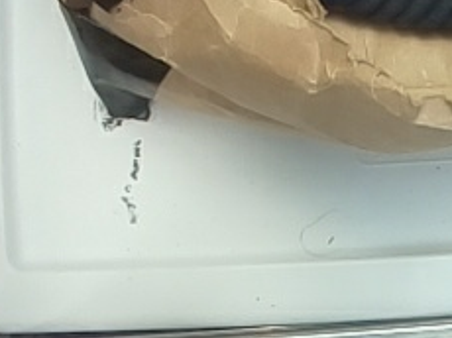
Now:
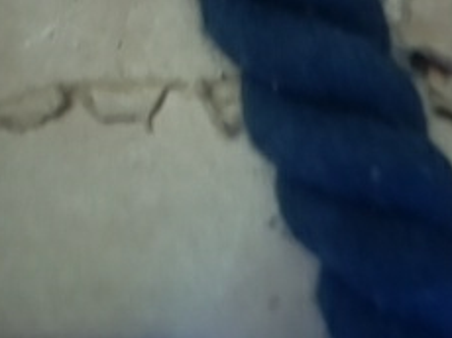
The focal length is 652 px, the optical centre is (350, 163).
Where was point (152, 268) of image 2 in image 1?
out of view
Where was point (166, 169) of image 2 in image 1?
out of view
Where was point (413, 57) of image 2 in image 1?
out of view
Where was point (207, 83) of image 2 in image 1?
out of view
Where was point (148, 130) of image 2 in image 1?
out of view
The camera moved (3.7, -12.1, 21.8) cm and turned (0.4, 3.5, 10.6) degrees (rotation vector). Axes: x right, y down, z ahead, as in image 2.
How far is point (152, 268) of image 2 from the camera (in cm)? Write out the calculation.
Same point in image 1: out of view, so can't triangulate
Estimated depth ~ 7.2 cm
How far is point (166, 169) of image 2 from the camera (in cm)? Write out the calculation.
Same point in image 1: out of view, so can't triangulate
Estimated depth ~ 7.3 cm
